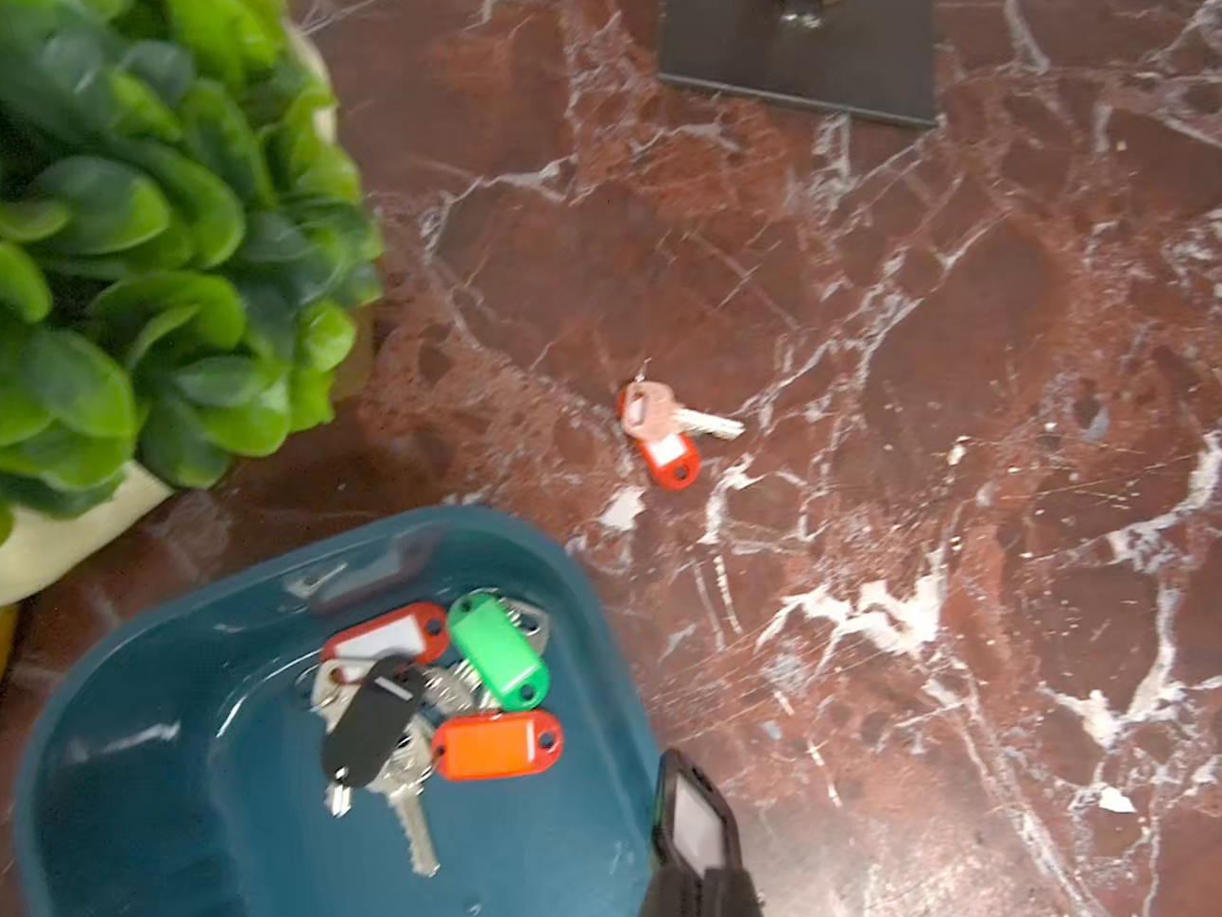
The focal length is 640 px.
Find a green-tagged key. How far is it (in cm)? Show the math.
Position in the image: (499, 653)
Opposite edges: (460, 597), (536, 706)
Size in pixels = √((536 - 460)² + (706 - 597)²) = 133 px
Physical size ≈ 5.0 cm
Distance from the camera = focal length · physical size / size in pixels = 640 · 5.0 / 133 = 24.1 cm
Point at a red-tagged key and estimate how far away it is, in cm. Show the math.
Position in the image: (506, 744)
Opposite edges: (434, 750), (562, 740)
Size in pixels = √((562 - 434)² + (750 - 740)²) = 128 px
Physical size ≈ 4.7 cm
Distance from the camera = focal length · physical size / size in pixels = 640 · 4.7 / 128 = 23.5 cm
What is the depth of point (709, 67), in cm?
30.8
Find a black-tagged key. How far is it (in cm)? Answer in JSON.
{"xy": [367, 736], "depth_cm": 23.7}
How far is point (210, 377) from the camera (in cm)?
16.3
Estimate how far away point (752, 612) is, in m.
0.273
